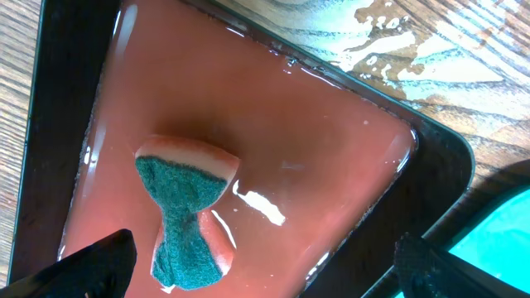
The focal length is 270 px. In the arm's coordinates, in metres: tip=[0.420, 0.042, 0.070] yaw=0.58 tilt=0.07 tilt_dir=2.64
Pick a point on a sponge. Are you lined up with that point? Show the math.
Sponge: at (186, 169)
Where the gripper would land: (269, 159)
Error right in the picture ≈ -0.043 m
Error up in the picture ≈ 0.004 m
Picture right, in the arm's axes = (cos(yaw), sin(yaw)) = (cos(0.58), sin(0.58)) = (0.836, 0.548)
Picture up, in the arm's axes = (-sin(yaw), cos(yaw)) = (-0.548, 0.836)
Move = error right × picture right + error up × picture up = -0.043 × (0.836, 0.548) + 0.004 × (-0.548, 0.836) = (-0.038, -0.020) m
Goal = tip + move = (0.420, 0.042) + (-0.038, -0.020) = (0.382, 0.022) m
Length of the move = √((-0.038)² + (-0.020)²) = 0.043 m
Lined up (within 0.02 m)? 0.043 ≥ 0.02, so no
